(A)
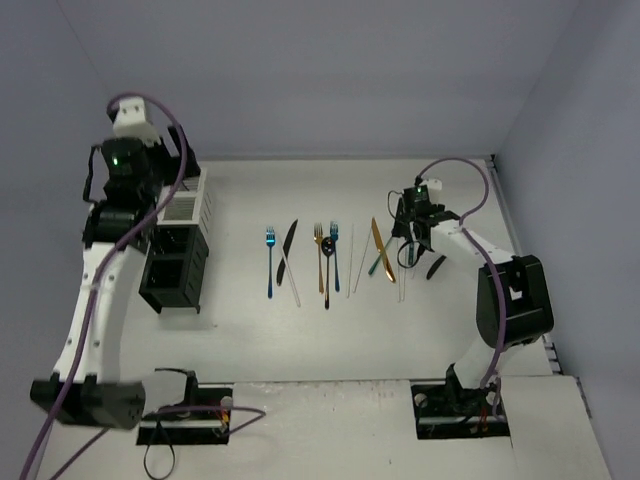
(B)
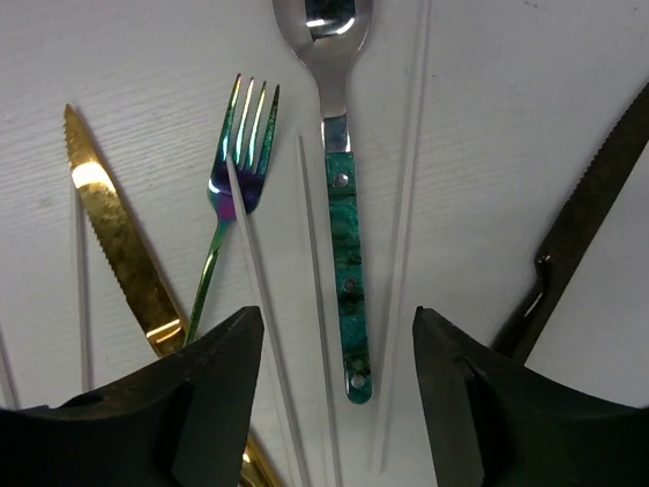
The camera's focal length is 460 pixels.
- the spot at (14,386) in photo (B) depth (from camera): 21.3 centimeters
